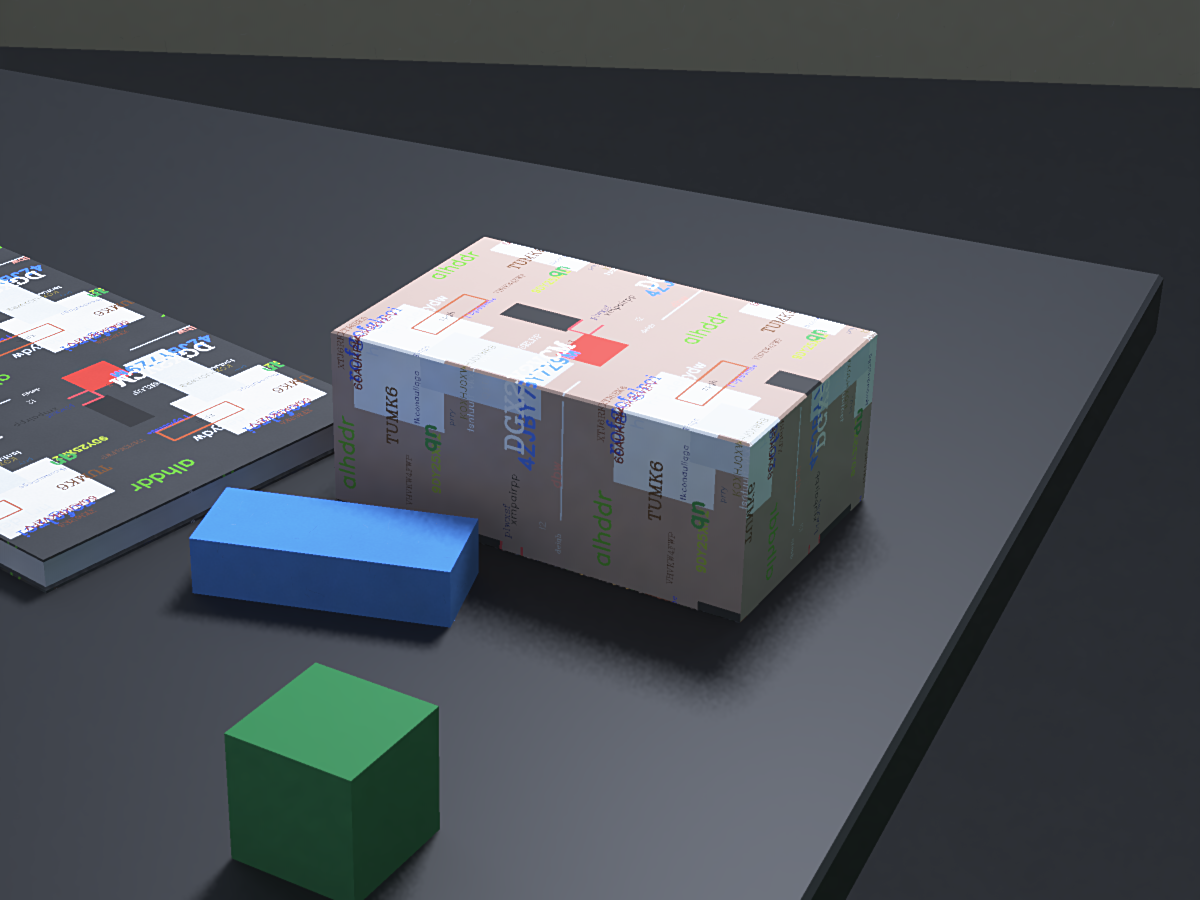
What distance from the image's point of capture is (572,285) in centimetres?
87.3

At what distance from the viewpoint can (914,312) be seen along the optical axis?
1020 millimetres

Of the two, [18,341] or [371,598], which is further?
[18,341]

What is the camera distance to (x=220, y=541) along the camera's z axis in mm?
796

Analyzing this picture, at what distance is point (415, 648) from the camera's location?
0.780 metres

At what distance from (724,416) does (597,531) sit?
62 mm

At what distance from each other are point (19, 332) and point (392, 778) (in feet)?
1.186

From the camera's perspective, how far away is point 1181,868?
2.036 meters

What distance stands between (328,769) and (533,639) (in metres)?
0.149

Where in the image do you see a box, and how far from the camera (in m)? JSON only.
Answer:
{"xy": [606, 421], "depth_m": 0.791}

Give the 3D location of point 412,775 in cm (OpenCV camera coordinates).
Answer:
(-5.2, 9.0, 67.3)

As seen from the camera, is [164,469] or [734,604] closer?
[734,604]

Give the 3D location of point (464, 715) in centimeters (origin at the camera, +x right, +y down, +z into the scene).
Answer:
(-4.1, 8.1, 74.7)

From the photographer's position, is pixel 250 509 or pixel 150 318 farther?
pixel 150 318

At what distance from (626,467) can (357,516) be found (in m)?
0.093

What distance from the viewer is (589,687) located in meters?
0.762

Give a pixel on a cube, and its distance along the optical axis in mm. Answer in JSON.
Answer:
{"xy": [333, 782], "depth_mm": 647}

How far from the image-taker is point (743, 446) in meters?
0.768

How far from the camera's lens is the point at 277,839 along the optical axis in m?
0.668
